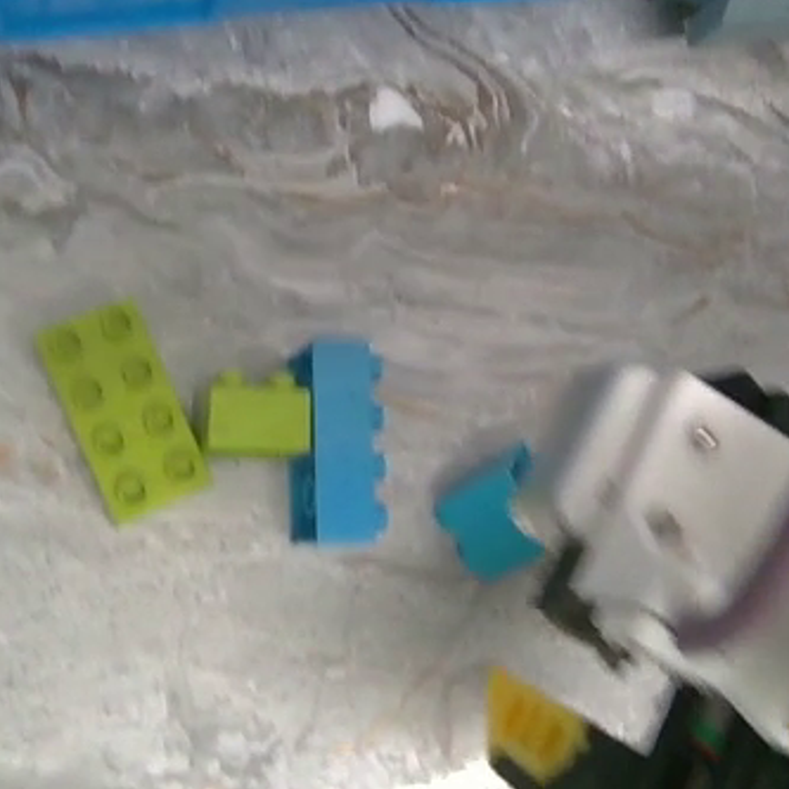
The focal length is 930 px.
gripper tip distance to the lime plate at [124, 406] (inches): 8.0
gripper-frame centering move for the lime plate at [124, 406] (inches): 3.0 left and 2.6 down
